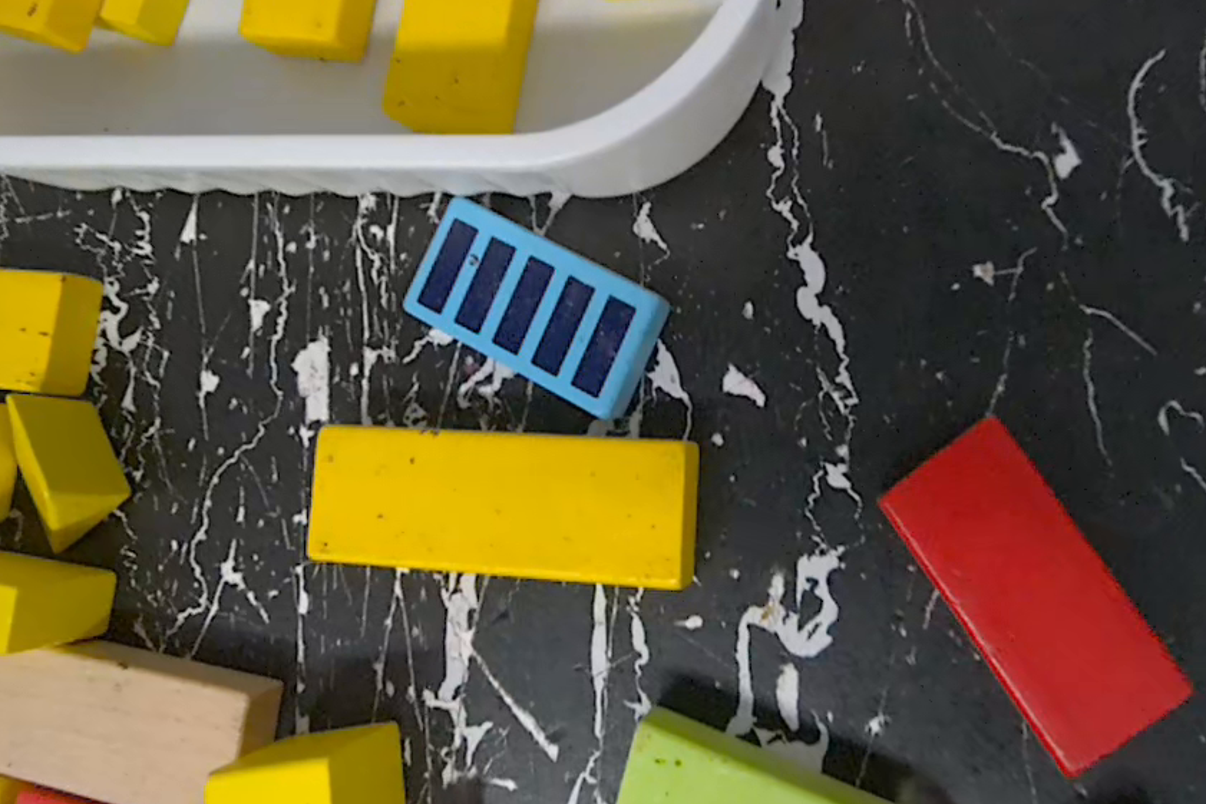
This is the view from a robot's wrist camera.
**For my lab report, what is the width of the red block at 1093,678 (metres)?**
Maybe 0.029 m.

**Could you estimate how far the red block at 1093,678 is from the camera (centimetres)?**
Around 18.6 cm.

